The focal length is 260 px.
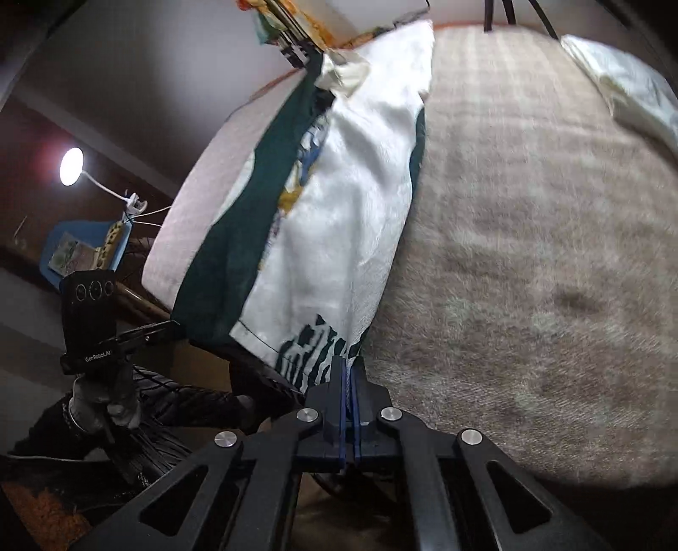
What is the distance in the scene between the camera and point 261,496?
4.5cm

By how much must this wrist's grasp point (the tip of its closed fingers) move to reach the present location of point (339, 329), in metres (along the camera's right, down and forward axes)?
(-0.003, -0.016, 0.019)

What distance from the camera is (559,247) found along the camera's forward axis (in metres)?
0.100

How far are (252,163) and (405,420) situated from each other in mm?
325

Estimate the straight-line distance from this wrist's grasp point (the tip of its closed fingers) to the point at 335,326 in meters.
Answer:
0.028

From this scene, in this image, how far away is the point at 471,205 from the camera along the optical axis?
13.5 cm

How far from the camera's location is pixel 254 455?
6.1 centimetres

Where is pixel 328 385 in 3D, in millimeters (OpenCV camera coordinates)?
(-5, 36, 97)

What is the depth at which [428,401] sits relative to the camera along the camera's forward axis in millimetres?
114

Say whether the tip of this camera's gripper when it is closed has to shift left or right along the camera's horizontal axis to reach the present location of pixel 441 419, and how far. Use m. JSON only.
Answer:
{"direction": "right", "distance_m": 0.046}

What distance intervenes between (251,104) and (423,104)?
0.520 m

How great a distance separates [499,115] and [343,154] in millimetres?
136

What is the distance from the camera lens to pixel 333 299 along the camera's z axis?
15.7cm

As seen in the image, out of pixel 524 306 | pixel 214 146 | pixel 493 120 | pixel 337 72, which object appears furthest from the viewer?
pixel 214 146

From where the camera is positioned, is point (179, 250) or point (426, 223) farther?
point (179, 250)

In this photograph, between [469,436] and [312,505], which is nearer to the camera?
[469,436]

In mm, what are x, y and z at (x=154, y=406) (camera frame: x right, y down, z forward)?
(-316, 190, 324)

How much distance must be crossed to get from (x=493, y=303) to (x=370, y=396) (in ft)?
0.244

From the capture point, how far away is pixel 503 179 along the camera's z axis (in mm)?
128

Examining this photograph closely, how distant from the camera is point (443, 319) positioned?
124 millimetres

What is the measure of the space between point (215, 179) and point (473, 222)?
0.392 m

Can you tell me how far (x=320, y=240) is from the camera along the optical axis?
0.570ft

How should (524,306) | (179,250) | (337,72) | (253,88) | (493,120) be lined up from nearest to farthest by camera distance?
(524,306) → (493,120) → (337,72) → (179,250) → (253,88)

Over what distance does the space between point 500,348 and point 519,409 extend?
0.031 m

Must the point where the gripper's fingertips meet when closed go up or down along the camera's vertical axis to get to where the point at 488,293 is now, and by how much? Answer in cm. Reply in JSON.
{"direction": "up", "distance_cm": 3.6}

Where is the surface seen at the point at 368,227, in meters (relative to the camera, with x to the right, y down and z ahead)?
(0.016, -0.040, 0.154)

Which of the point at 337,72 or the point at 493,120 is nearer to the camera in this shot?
the point at 493,120
